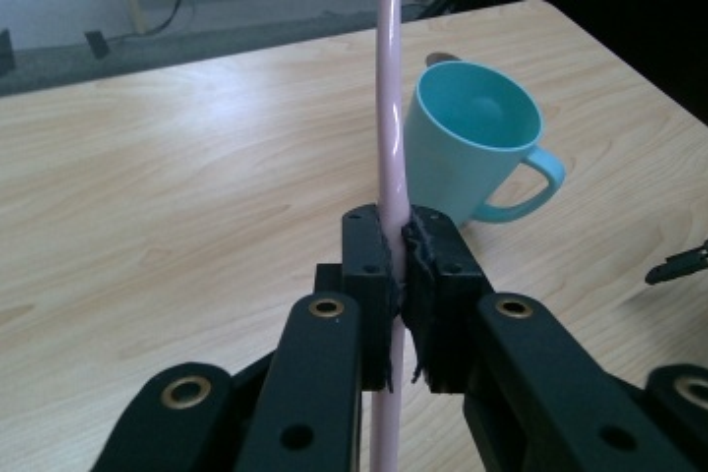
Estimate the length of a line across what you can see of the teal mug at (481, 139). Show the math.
True span: about 11.6 cm
Opposite edges: (475, 63), (489, 221)
Span in pixels = sqrt((489 - 475)^2 + (221 - 63)^2) = 159 px
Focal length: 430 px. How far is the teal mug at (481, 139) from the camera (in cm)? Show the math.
Distance = focal length * true span / span in pixels = 430 * 11.6 / 159 = 31.4 cm
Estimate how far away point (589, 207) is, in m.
0.39
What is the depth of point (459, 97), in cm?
32.0
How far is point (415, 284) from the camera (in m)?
0.09
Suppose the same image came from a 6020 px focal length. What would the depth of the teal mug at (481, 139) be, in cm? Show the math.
Distance = focal length * true span / span in pixels = 6020 * 11.6 / 159 = 439.2 cm
